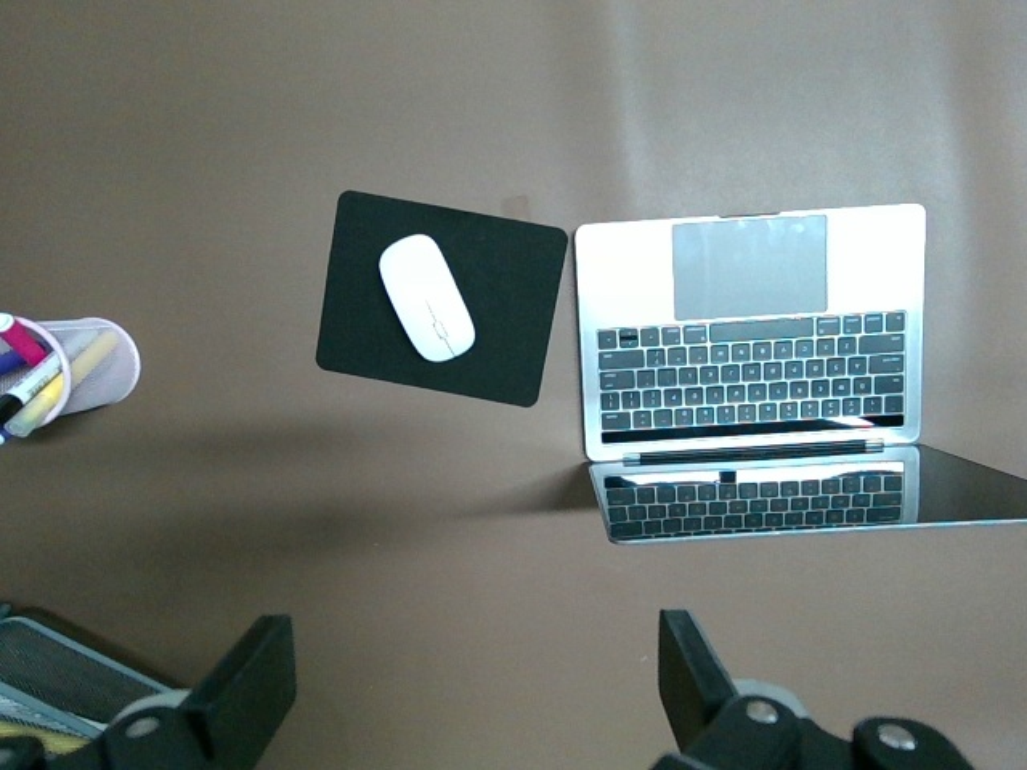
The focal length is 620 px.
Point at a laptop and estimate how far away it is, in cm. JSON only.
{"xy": [755, 340], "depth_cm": 54.8}
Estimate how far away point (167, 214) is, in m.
0.553
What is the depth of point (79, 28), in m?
0.534
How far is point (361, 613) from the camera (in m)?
0.598
